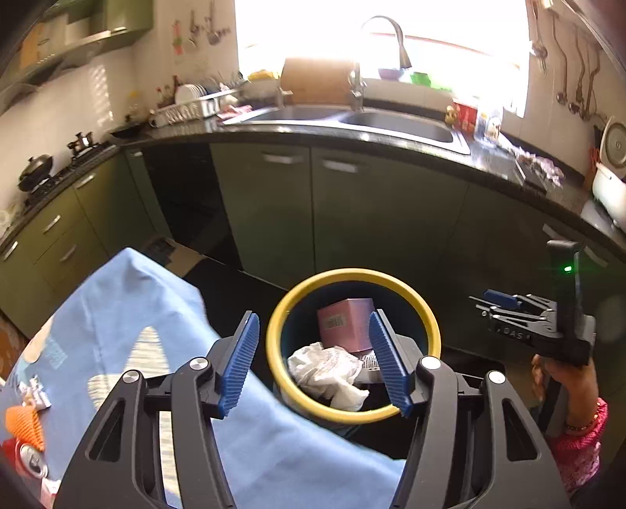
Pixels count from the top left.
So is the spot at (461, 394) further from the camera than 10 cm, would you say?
no

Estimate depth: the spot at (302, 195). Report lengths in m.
0.695 m

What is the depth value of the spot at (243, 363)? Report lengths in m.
0.089 m

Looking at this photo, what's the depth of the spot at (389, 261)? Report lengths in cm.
70.1 cm

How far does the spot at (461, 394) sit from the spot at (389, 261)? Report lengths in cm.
66.8 cm

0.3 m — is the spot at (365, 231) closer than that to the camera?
no

